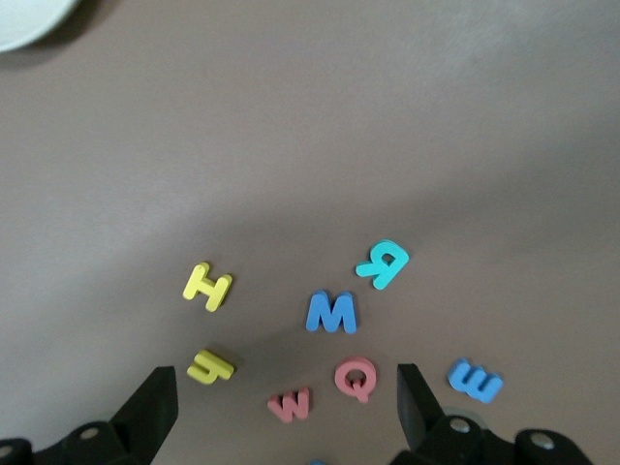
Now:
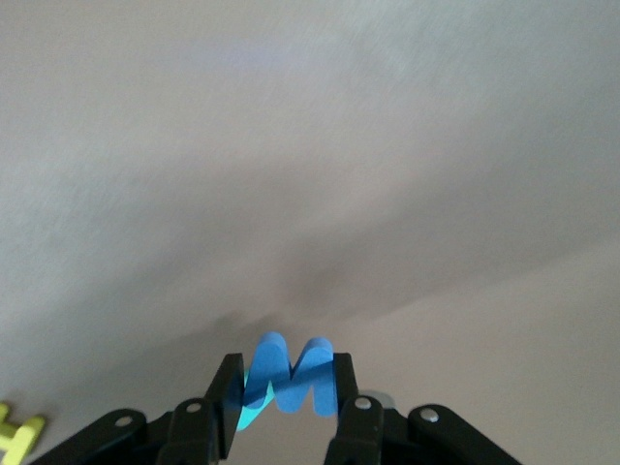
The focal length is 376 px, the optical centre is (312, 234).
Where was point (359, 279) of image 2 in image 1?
[478, 161]
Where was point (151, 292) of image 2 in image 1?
[315, 173]
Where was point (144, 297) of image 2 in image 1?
[309, 178]
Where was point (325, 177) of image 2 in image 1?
[451, 76]
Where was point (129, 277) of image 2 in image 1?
[299, 162]
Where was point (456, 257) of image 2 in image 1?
[563, 140]
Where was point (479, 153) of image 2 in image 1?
[583, 45]
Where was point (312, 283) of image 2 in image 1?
[438, 165]
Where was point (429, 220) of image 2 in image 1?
[538, 107]
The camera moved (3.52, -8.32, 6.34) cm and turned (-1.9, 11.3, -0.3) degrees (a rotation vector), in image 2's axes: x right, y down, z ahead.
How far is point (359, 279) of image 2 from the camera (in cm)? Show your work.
Same point in image 1: (478, 161)
Lens distortion: small
Corrected for the turn = (478, 161) rotated by (1.9, -11.3, 0.3) degrees = (397, 154)
Shift in y = 154 - 279 = -125 px
Pixels from centre = 154 - 234 = -80 px
Depth = (focal length × move down - pixels from centre × move ahead) / shift = (376 × (-8.32) - (-80) × 6.34) / (-125) = (-3128.32 - (-507.2)) / (-125) = -2621.12 / (-125) = 21.0 cm
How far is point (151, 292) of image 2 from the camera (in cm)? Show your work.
Same point in image 1: (315, 173)
Lens distortion: small
Corrected for the turn = (315, 173) rotated by (1.9, -11.3, 0.3) degrees = (240, 159)
Shift in y = 159 - 292 = -133 px
Pixels from centre = 159 - 234 = -75 px
Depth = (focal length × move down - pixels from centre × move ahead) / shift = (376 × (-8.32) - (-75) × 6.34) / (-133) = (-3128.32 - (-475.5)) / (-133) = -2652.82 / (-133) = 19.9 cm
